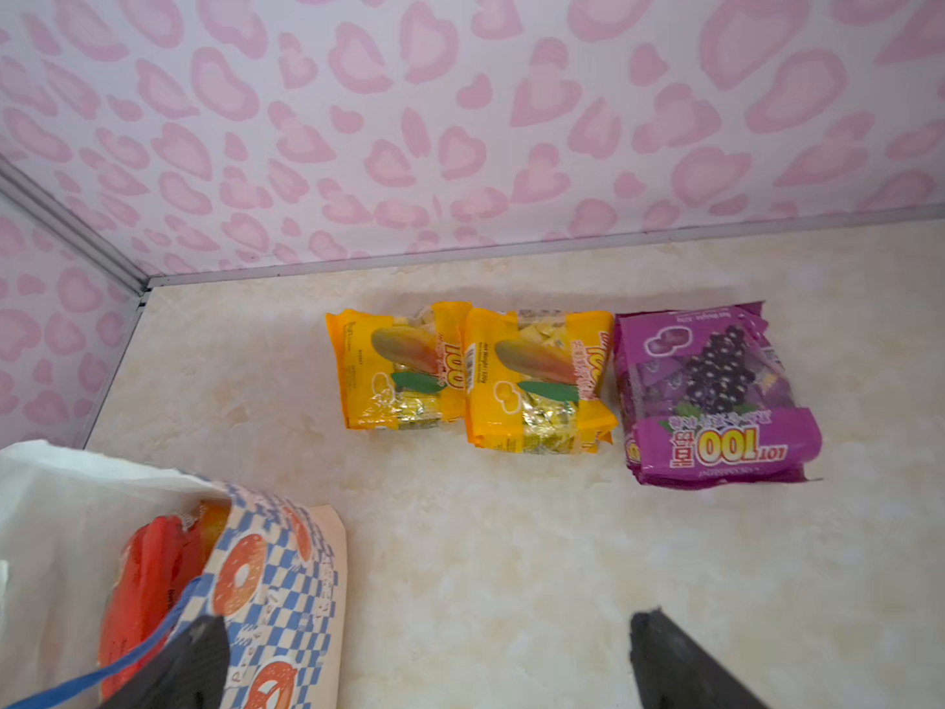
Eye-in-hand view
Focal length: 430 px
Q: In a straight line, how far is the yellow packet near 534,357 from the fingertips in centimetres? Round it. Format: JSON
A: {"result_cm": 35}
Q: How far does the hand have to reach forward to get level with the purple packet near 716,425 in centimetres? Round it. Format: JSON
A: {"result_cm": 24}
Q: lateral offset of the purple packet near 716,425 from the gripper fingers in centimetres? Round it. Format: JSON Count left as positive.
A: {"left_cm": -24}
